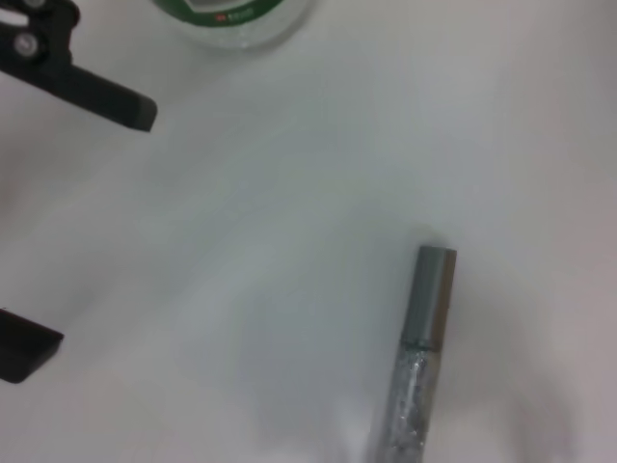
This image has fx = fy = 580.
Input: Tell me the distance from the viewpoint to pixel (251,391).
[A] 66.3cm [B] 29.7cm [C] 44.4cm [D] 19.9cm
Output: D
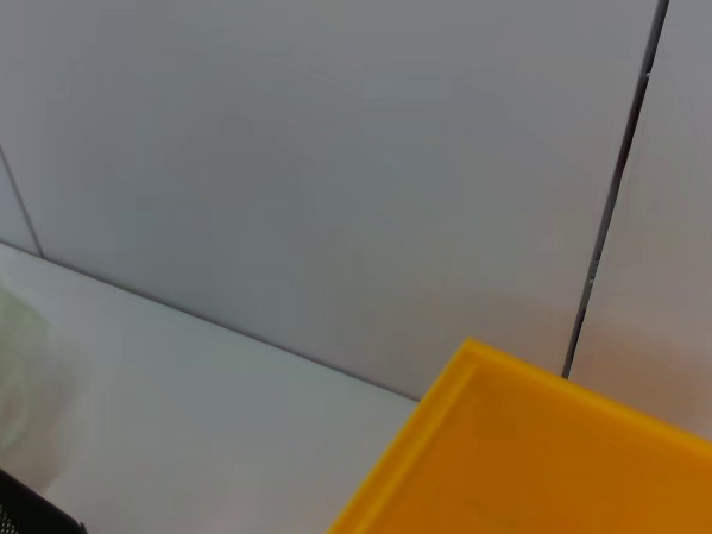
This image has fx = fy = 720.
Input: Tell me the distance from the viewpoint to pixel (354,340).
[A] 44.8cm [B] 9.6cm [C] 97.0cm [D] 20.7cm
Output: A
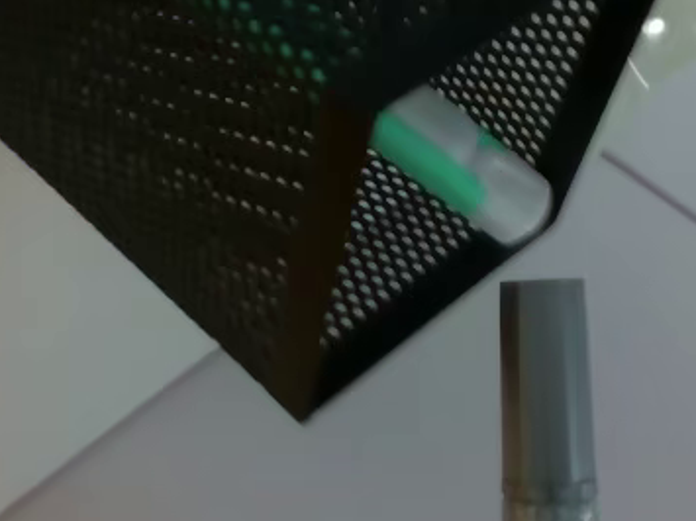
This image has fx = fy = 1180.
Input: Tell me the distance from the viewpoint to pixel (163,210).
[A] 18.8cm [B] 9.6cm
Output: A
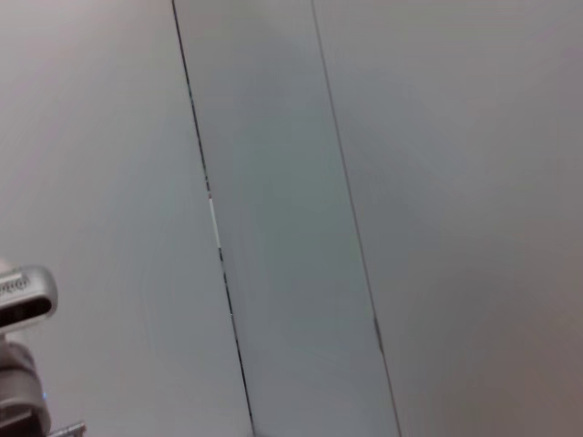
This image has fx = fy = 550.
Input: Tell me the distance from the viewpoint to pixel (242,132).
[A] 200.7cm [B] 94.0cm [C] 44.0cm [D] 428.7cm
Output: B
